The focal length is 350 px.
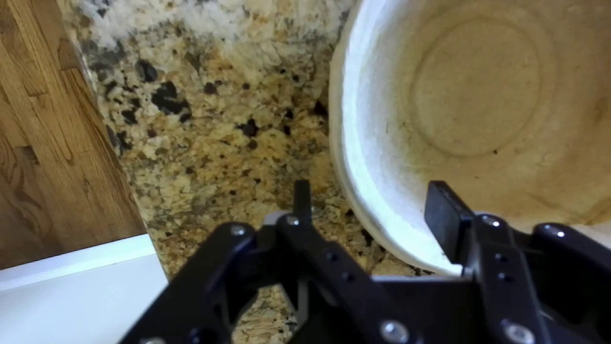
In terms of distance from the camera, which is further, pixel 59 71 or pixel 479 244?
pixel 59 71

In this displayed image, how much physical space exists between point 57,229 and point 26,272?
16.2 cm

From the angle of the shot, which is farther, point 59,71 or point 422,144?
point 59,71

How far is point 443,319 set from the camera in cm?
8.2

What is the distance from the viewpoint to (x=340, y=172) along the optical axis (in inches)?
6.84

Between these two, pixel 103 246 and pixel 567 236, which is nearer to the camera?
pixel 567 236

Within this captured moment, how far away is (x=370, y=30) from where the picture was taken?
6.41 inches

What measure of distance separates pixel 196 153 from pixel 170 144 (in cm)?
1.7

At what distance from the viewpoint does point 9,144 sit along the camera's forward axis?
1.09 m

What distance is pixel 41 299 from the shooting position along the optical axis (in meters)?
1.01

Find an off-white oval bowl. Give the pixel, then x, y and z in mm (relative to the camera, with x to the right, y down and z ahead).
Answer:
[477, 95], at (108, -49, 224)

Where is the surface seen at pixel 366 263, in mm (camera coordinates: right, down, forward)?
(43, 67, 258)

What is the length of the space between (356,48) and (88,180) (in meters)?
1.24

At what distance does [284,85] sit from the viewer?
21.3cm

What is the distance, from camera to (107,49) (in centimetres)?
19.8

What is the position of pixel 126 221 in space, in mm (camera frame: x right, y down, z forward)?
(-624, 170, 1206)

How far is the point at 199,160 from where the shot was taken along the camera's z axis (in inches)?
8.77

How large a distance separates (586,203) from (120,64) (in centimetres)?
29.3
